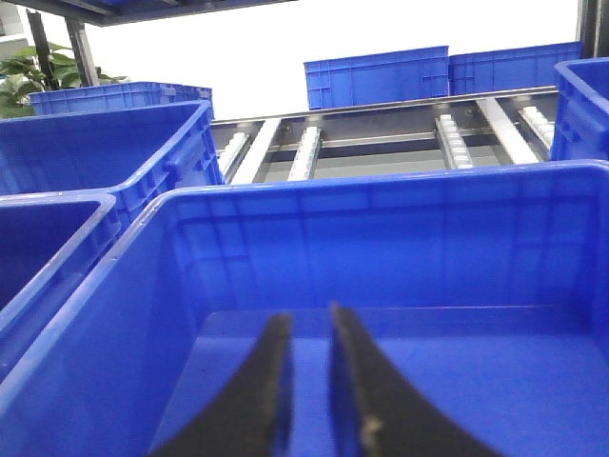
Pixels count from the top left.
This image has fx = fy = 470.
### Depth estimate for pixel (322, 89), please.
Around 146.0 centimeters.

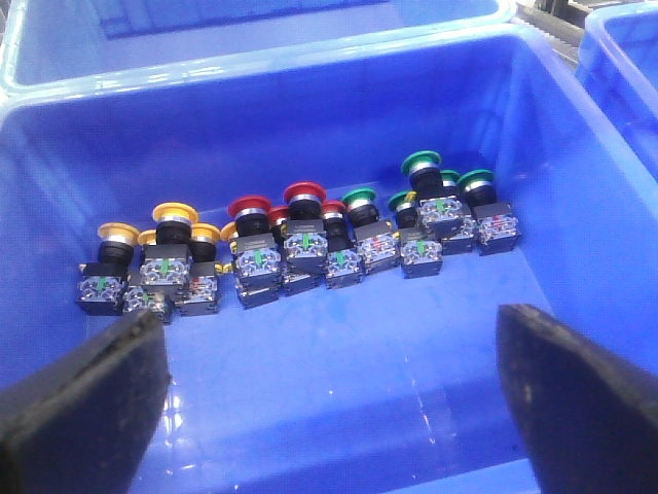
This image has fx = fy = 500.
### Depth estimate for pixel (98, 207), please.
Around 46.0 centimeters.

